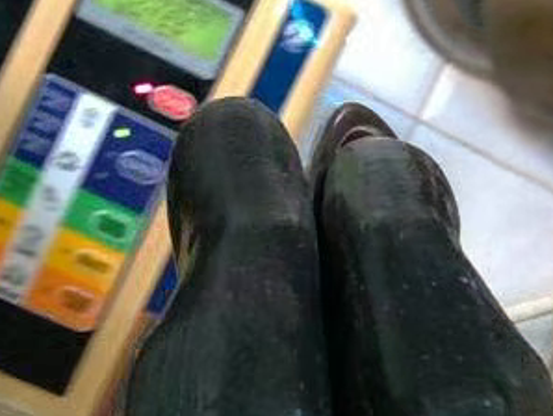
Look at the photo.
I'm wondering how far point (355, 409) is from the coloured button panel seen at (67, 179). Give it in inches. 11.7 inches.
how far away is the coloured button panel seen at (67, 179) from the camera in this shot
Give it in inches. 13.4 inches.
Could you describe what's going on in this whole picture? Two dark, rounded gripper fingers reach into the view from the bottom, held close together. To the left is a tilted panel with coloured bands, oval buttons and a greenish rectangle at the top, set in a tan frame. Pale tiles with visible joints fill the right side, with a blurry brownish object in the upper right corner.
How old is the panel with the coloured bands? I can't tell its age from this photo.
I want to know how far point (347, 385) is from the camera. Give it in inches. 2.5 inches.
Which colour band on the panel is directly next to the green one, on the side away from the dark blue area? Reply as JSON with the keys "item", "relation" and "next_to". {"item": "yellow band", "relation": "next to", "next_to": "green band"}
